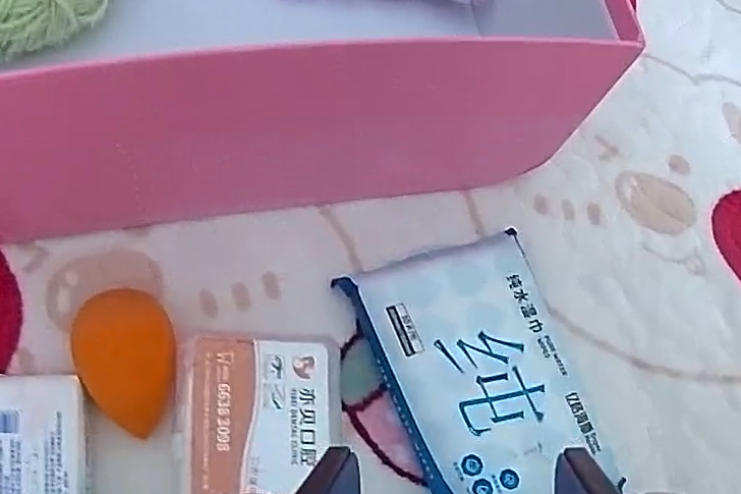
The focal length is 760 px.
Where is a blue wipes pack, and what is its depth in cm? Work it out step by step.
Position in the image: (479, 394)
Endpoints: (396, 426), (561, 346)
Span in pixels = sqrt((561 - 396)^2 + (426 - 346)^2) = 183 px
True span ≈ 7.5 cm
Depth = focal length * true span / span in pixels = 760 * 7.5 / 183 = 31.1 cm
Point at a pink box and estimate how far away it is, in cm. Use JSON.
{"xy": [240, 140], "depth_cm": 25.1}
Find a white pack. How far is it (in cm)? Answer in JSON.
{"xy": [29, 465], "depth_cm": 22.8}
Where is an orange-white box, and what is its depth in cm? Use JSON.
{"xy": [255, 415], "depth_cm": 25.1}
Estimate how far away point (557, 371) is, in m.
0.304
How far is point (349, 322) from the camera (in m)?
0.306
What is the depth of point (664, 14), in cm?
43.5
